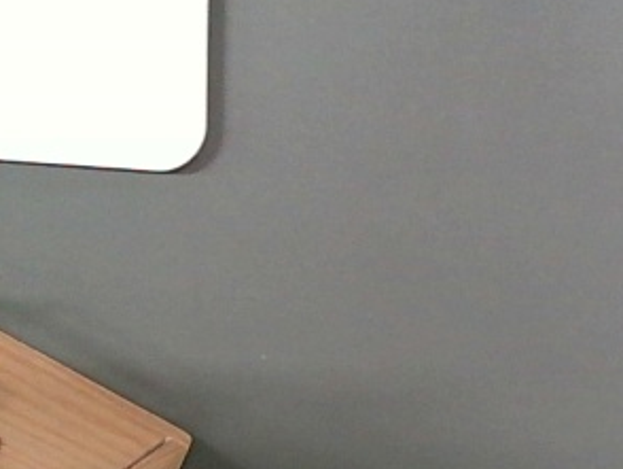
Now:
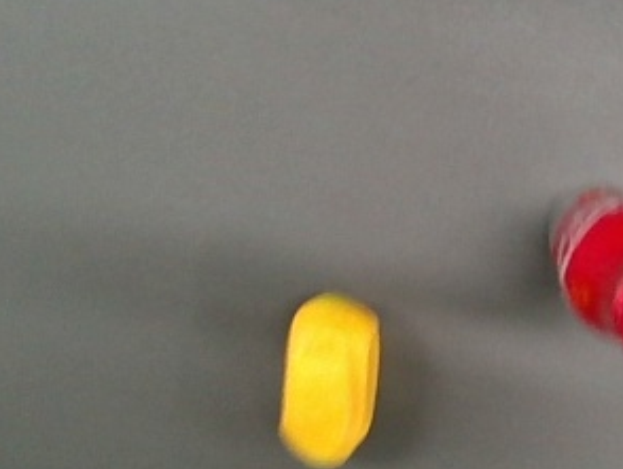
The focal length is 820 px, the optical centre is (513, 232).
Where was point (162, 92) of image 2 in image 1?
out of view
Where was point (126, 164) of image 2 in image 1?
out of view
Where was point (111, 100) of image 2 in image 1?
out of view
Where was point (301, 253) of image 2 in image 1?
out of view
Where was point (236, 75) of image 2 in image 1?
out of view
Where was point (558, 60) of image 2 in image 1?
out of view
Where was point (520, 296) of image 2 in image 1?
out of view
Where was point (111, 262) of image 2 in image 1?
out of view
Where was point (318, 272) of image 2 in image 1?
out of view
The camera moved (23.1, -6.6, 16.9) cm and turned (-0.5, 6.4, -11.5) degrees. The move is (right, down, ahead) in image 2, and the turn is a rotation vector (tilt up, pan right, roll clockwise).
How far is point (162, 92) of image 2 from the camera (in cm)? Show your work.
In image 1: out of view, so can't triangulate
Estimated depth ≈ 38.7 cm
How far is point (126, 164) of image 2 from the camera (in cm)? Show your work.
In image 1: out of view, so can't triangulate
Estimated depth ≈ 39.1 cm
